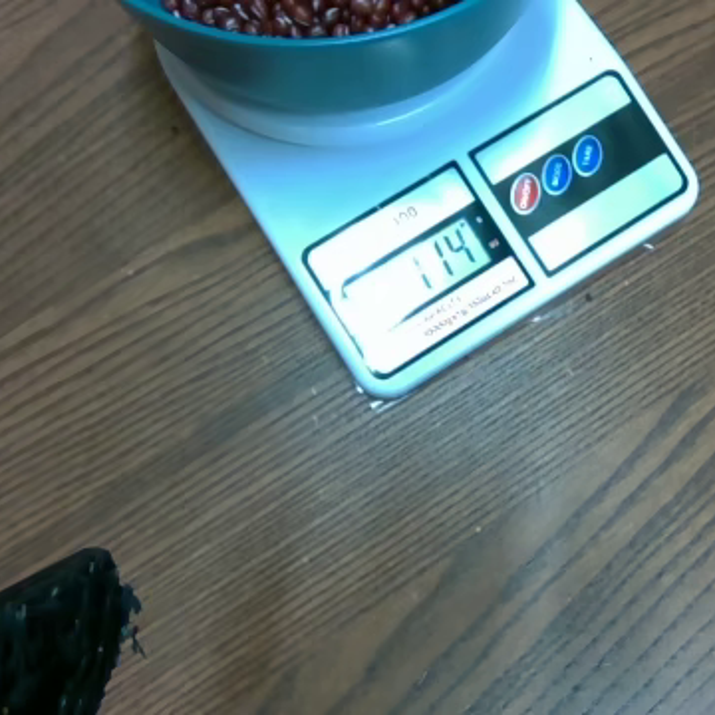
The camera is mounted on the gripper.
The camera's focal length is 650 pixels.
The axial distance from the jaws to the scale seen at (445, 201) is 16.7 cm.
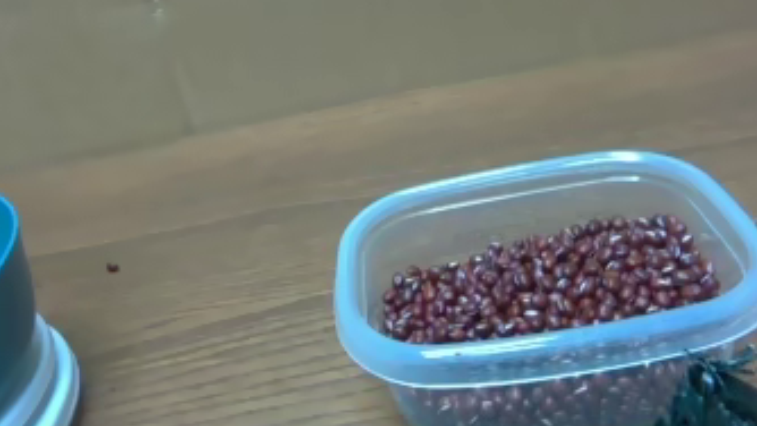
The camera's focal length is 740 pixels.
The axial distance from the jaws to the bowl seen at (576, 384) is 12.0 cm.
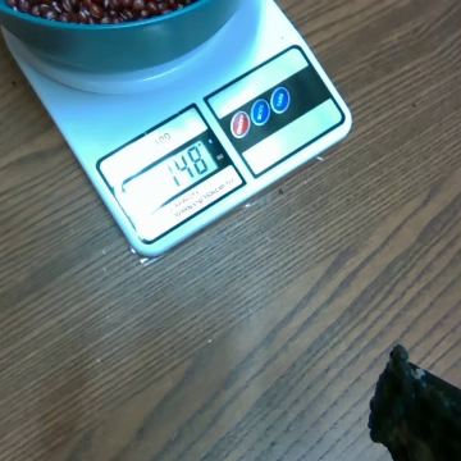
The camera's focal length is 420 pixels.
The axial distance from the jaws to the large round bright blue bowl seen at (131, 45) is 12.2 cm.
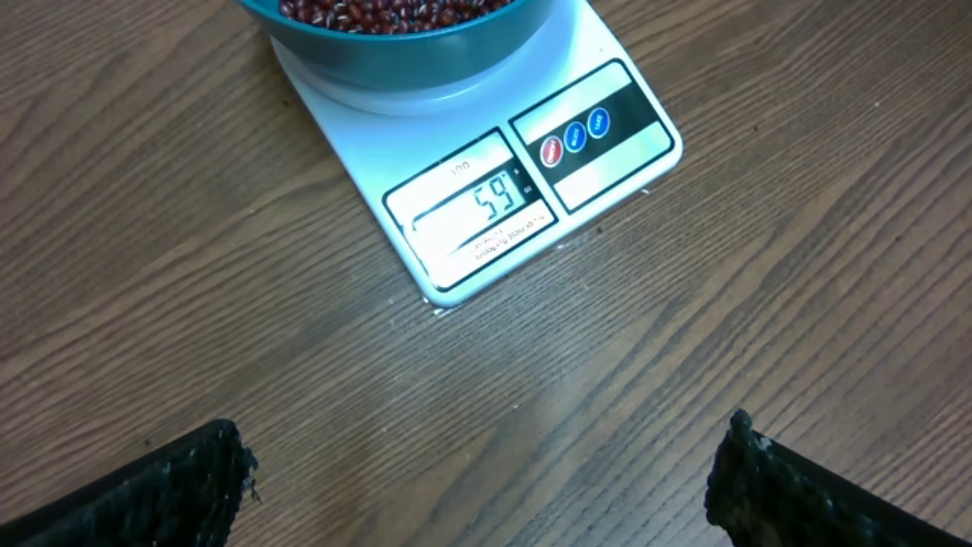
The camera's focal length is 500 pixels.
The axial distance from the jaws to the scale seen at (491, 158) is 16.8 cm.
